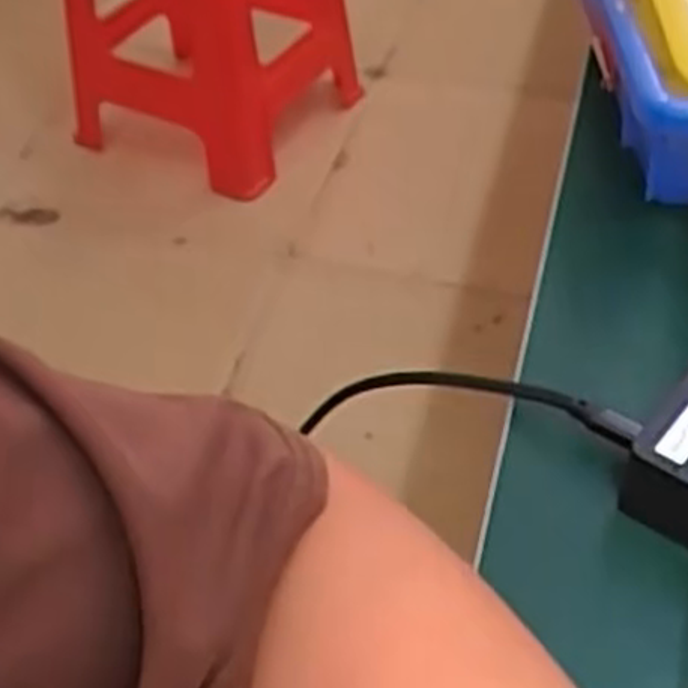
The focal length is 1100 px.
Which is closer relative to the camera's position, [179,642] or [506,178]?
[179,642]

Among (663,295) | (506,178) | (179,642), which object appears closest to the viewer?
(179,642)

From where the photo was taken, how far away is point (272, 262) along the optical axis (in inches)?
63.88

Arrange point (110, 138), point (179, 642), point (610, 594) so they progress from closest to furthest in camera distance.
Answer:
point (179, 642)
point (610, 594)
point (110, 138)

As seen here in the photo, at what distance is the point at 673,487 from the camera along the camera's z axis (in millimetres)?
354

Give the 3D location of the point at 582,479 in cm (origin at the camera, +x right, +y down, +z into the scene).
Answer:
(8.6, 4.9, 39.5)

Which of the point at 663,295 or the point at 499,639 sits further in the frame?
the point at 663,295

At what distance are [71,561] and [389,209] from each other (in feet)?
4.64

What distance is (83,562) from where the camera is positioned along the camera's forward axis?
24.6 centimetres

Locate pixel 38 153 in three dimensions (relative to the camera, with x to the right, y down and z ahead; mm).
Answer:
(-507, -315, 1831)

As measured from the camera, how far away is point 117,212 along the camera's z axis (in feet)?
5.74

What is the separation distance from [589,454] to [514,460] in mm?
28

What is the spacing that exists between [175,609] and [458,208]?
1.38 metres

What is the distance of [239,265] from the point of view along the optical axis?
1.64 metres

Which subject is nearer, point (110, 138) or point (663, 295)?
point (663, 295)

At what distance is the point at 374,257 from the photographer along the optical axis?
1551mm

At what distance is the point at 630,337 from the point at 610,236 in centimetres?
4.7

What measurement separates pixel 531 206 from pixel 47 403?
131.1 cm

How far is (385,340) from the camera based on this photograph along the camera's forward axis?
5.031 feet

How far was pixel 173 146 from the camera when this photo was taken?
1680 millimetres

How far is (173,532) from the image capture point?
25.7 centimetres

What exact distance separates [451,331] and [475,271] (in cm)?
9.5

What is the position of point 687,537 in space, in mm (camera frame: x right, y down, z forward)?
(114, 64, 361)
